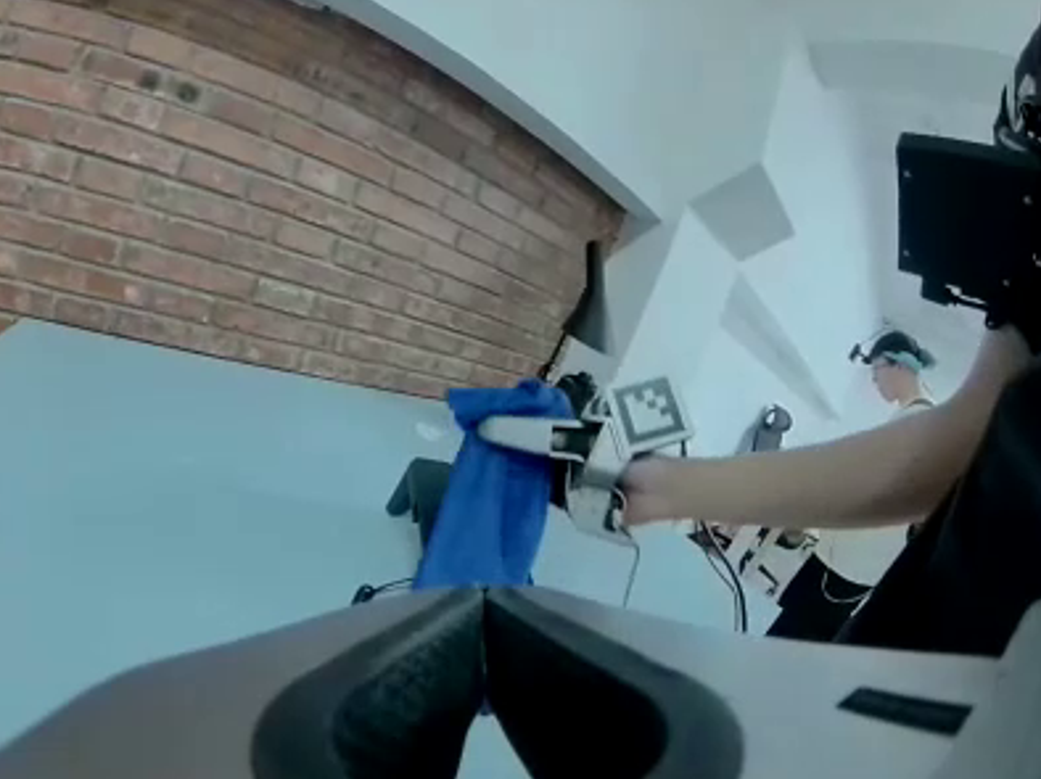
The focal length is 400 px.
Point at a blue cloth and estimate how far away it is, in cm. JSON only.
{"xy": [487, 532], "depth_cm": 34.4}
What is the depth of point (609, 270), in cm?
112.2
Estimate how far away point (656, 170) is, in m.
0.91
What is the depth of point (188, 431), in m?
0.45
